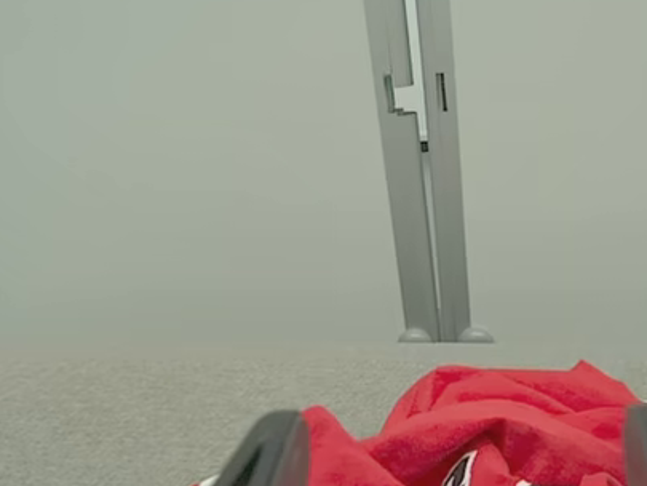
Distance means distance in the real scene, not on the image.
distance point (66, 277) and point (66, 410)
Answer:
My estimate is 53 centimetres.
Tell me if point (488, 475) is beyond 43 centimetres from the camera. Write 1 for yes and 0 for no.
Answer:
0
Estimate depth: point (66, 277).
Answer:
The depth is 99 centimetres.
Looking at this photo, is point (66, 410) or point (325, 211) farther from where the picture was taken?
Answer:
Point (325, 211) is the farther one.
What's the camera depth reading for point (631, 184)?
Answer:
The camera is 74 centimetres from point (631, 184).
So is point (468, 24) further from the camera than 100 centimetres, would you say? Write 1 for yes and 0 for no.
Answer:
0
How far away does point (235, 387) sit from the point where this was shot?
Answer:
Approximately 47 centimetres.
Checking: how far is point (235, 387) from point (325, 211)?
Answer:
Just about 40 centimetres.
